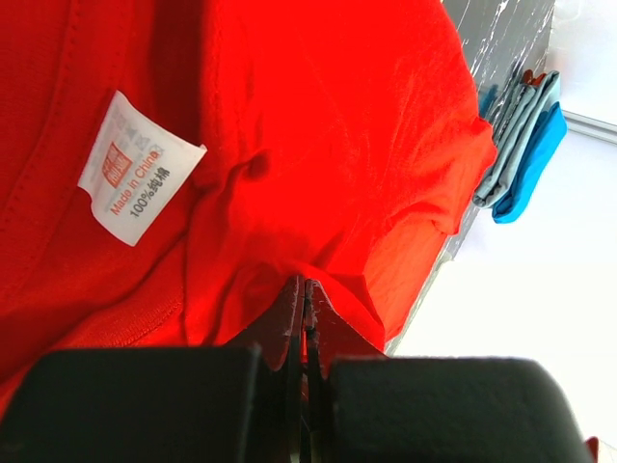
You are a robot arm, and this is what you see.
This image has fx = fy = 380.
farther-by point (511,81) vs point (204,205) ... 0.343 m.
farther-by point (510,228) vs point (407,25) ... 0.699 m.
farther-by point (602,190) vs point (18,149) ... 0.711 m.
point (508,260) camera distance ... 0.882 m.
measured distance point (602,190) to point (18,149) ... 0.987 m.
distance from point (511,81) to point (407,25) ... 0.367 m.
